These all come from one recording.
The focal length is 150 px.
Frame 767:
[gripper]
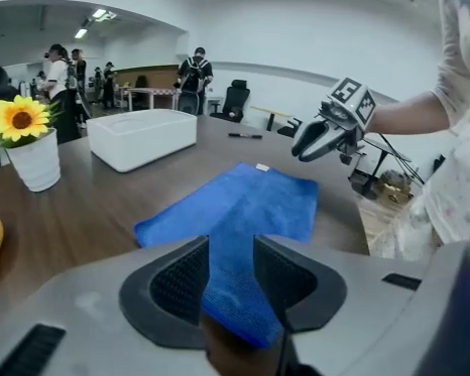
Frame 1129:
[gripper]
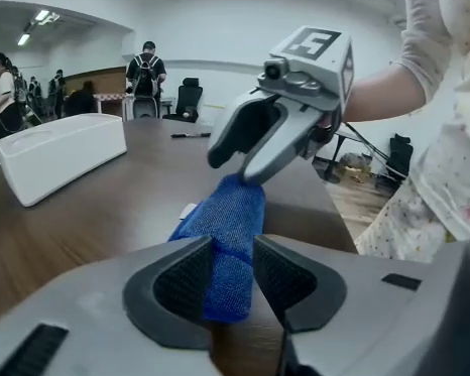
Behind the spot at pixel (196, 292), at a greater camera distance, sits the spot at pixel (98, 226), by 60 millimetres.
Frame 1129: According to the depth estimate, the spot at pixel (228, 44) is 1812 millimetres from the camera.
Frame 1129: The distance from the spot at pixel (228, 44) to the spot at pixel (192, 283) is 2943 millimetres.
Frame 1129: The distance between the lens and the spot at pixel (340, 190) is 1982 millimetres.
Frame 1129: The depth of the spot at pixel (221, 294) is 109 millimetres.
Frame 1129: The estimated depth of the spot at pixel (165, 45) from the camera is 1893 millimetres.
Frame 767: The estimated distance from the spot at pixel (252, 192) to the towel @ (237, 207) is 54 millimetres.
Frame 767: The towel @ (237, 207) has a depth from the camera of 254 millimetres.
